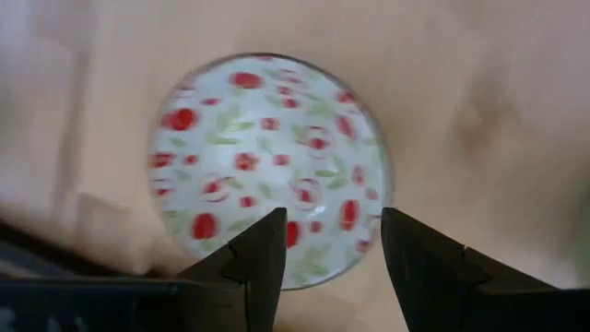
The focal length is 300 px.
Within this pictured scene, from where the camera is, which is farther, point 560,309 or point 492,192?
point 492,192

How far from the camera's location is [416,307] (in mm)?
82

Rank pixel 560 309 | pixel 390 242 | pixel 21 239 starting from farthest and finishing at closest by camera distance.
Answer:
pixel 21 239 → pixel 390 242 → pixel 560 309

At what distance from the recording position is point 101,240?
24.9 centimetres

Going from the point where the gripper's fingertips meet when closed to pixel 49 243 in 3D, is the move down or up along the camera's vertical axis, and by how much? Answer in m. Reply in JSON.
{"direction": "down", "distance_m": 0.045}

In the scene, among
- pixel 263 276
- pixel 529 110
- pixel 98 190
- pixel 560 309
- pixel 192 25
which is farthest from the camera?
pixel 98 190

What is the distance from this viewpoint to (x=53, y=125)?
227mm

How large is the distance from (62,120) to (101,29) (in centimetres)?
7.7

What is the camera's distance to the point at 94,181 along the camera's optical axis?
23.4 centimetres

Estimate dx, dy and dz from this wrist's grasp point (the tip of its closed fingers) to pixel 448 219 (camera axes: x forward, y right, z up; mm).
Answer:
(86, 89, -13)

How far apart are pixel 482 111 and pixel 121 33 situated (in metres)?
0.237

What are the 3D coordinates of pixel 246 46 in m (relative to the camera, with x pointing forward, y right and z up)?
(0.189, -0.032, 0.078)

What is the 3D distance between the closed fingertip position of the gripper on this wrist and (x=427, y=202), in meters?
0.113

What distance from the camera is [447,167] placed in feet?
0.613

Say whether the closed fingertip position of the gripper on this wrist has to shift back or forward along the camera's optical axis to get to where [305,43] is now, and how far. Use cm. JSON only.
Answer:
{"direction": "forward", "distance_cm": 7.3}

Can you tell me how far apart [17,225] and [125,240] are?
0.346 ft

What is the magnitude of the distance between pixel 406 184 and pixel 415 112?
0.047 metres

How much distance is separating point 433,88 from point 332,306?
17.0 cm

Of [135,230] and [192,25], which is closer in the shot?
[192,25]

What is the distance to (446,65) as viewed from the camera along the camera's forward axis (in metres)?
0.172

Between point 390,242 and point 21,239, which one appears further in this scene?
point 21,239

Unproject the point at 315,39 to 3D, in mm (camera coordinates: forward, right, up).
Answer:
(181, 11, 79)

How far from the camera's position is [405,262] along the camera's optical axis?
88 millimetres

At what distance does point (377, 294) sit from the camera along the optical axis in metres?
0.219

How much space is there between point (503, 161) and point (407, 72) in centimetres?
8.0

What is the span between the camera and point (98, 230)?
246 millimetres

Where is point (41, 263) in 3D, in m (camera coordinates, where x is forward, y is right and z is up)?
(0.250, -0.216, -0.079)
